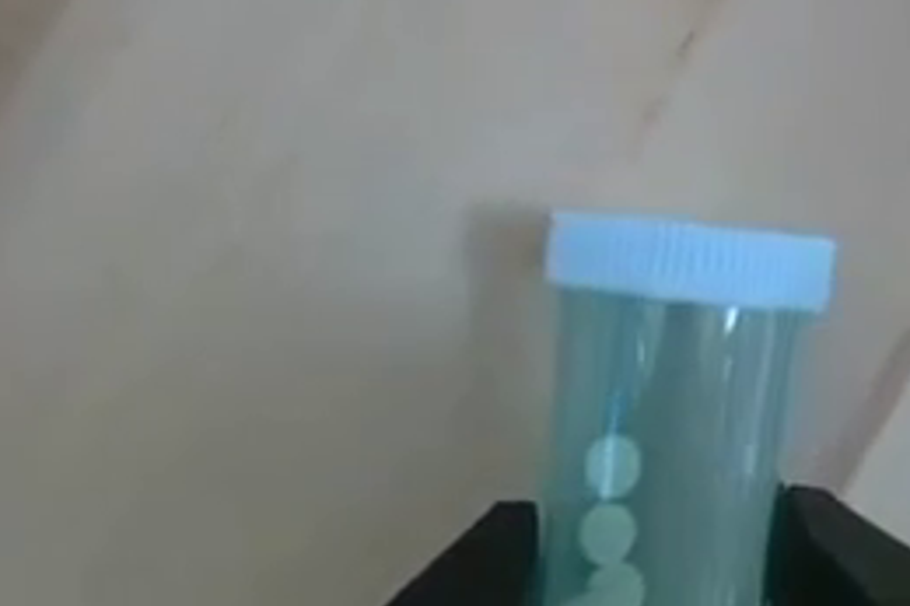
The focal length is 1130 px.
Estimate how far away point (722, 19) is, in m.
0.12
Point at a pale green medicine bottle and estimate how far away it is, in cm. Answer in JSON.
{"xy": [659, 474], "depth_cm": 11.0}
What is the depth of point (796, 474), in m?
0.13
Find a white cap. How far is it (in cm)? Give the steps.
Position in the image: (687, 260)
Edges: (547, 246), (832, 278)
Apparent size = √((832 − 547)² + (278 − 246)²) = 287 px
Physical size ≈ 2.8 cm
Depth = focal length × physical size / apparent size = 1130 × 2.8 / 287 = 11.0 cm
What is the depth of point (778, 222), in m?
0.12
